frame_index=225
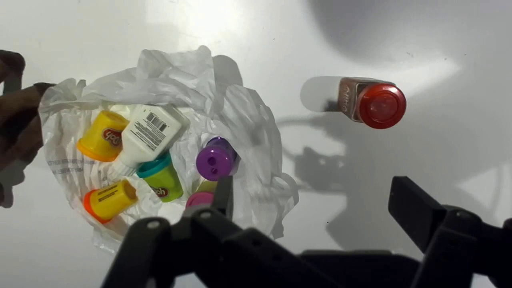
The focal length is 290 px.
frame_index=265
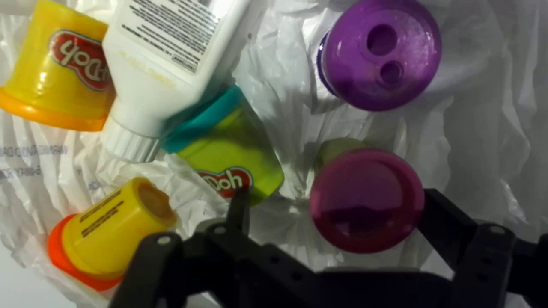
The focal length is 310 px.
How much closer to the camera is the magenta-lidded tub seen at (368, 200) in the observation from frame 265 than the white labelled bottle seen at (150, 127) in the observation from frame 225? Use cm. 22.8 cm.
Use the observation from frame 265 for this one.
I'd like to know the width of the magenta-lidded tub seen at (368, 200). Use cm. 5.2 cm.
